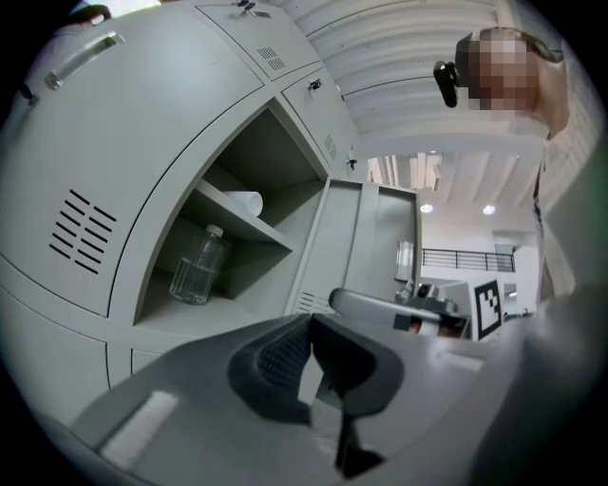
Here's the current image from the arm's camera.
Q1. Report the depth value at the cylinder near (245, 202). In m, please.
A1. 0.262 m.

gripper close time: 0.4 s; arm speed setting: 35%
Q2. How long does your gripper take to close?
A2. 0.4 s

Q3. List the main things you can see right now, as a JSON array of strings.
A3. ["grey lockers", "open locker door", "shelf", "clear bottle", "white cylindrical object", "black gripper fingers", "black-and-white square marker", "person", "railing", "ceiling lights"]

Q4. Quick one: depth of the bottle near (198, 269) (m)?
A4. 0.252 m.

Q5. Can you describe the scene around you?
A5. I'm facing a bank of light grey lockers, one of which is open and has a shelf inside with a white cylindrical object on it and a clear bottle below. My dark gripper fingers are in the foreground, and a person whose face is blurred is at the upper right. Behind them is a bright white room with a railing and ceiling lights.

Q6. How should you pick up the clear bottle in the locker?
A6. Grip it gently around the body, keep it upright, and avoid bumping the shelf above as you draw it out.

